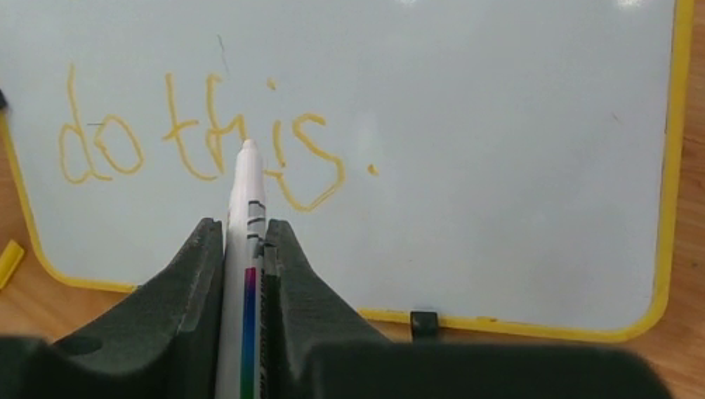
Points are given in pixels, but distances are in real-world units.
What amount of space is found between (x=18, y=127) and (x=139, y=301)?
11.87 inches

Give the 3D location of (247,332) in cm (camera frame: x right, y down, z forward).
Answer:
(-1.9, 2.4, 11.0)

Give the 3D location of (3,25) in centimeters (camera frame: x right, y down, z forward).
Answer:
(-19.5, -9.7, 30.8)

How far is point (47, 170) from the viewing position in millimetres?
342

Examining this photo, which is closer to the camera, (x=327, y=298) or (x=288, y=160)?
(x=327, y=298)

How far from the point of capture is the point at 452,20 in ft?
0.83

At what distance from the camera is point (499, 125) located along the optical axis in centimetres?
26.6

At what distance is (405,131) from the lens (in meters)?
0.28

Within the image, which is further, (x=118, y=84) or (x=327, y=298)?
(x=118, y=84)

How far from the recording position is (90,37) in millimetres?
298

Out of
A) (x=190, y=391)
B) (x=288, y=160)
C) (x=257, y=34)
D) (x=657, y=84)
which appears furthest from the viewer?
(x=288, y=160)

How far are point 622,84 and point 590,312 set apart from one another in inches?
4.08

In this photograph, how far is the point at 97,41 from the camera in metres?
0.30

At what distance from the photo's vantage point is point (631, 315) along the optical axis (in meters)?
0.28

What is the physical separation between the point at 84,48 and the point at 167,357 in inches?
11.10

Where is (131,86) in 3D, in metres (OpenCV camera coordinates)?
(-0.117, -0.060, 0.304)

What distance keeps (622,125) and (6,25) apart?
311mm

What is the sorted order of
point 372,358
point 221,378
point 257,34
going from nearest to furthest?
1. point 372,358
2. point 221,378
3. point 257,34

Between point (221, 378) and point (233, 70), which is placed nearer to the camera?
point (221, 378)

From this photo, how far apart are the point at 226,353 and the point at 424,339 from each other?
21.2 cm

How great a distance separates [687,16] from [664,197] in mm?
72

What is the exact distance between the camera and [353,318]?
0.09 m

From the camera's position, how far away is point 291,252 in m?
0.12
